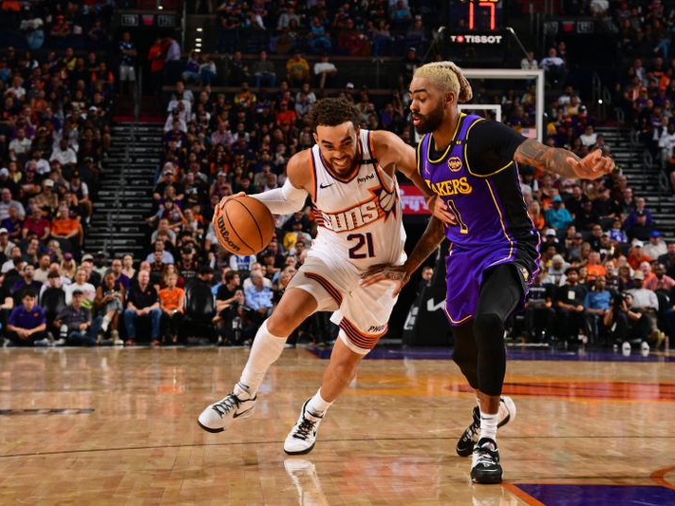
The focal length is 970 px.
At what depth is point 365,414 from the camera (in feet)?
20.9

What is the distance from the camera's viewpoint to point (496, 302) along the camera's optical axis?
4.38m

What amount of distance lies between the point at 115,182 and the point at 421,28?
317 inches

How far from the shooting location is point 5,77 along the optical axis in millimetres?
20629

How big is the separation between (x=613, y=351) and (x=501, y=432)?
8587 millimetres

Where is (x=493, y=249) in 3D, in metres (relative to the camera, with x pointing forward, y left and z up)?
(4.61, -0.74, 0.02)

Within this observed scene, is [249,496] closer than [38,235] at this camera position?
Yes

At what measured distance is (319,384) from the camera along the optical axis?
838 centimetres

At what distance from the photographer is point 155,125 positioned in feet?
70.4

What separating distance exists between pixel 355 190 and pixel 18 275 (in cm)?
1071

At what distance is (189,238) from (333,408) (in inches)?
365

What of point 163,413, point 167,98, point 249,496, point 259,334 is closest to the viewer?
point 249,496

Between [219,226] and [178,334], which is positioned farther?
[178,334]

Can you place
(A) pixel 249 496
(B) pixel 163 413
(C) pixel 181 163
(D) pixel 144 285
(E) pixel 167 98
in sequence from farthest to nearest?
(E) pixel 167 98, (C) pixel 181 163, (D) pixel 144 285, (B) pixel 163 413, (A) pixel 249 496

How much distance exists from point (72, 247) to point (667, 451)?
12.6 meters

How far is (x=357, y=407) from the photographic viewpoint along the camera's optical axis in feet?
22.1

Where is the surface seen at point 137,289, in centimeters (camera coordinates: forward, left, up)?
(1422, 293, -53)

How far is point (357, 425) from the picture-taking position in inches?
230

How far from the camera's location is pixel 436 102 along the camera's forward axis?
4656mm

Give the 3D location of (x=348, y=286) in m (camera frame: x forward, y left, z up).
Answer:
(5.00, -0.06, -0.17)

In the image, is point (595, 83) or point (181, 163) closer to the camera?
point (181, 163)

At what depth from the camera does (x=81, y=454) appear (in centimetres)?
476

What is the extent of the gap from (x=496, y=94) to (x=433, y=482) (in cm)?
1013
